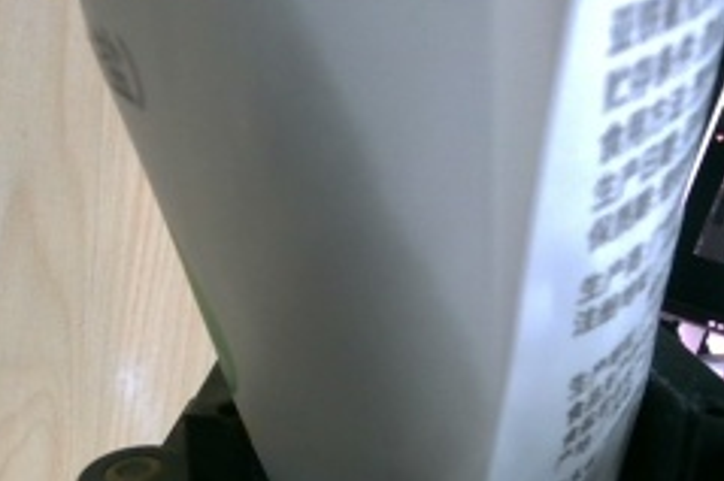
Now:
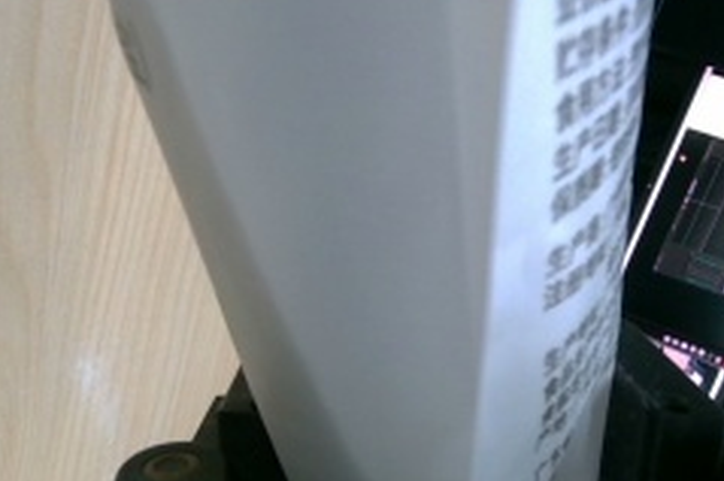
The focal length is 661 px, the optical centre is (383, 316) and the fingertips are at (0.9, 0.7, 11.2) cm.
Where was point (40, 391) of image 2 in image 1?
[84, 403]
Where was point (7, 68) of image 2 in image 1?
[36, 80]
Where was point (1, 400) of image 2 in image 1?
[46, 413]
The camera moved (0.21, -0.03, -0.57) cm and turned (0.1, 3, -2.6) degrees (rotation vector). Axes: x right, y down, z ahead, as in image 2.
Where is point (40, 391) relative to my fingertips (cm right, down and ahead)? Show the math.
In image 1: (84, 403)
Lens distortion: small
Without the rotation = (84, 403) rotated by (-0.1, -3, 2.6) degrees = (37, 392)
Shift in x = 37 - 40 = -3 px, too small to triangulate
Depth ≈ 25.2 cm
Right of the camera = (x - centre x) * depth / focal length = (40 - 383) * 25.2 / 661 = -13.1 cm
Down from the camera = (y - centre y) * depth / focal length = (391 - 316) * 25.2 / 661 = 2.9 cm
From the fingertips = (right, down, depth) - fingertips = (-13.1, 2.9, 25.2) - (0.9, 0.7, 11.2) = (-14.0, 2.2, 14.0) cm
Is that point where the fingertips would close? no
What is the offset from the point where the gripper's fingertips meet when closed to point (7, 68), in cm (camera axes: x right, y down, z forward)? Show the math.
In image 1: (36, 80)
Lens distortion: small, but the shift is too small to rely on once the turn is undone
Depth ≈ 18.8 cm
Right of the camera ≈ -10.8 cm
Down from the camera ≈ -7.2 cm
From the fingertips = (right, down, depth) - fingertips = (-10.8, -7.2, 18.8) - (0.9, 0.7, 11.2) = (-11.7, -7.9, 7.6) cm
Is that point where the fingertips would close? no
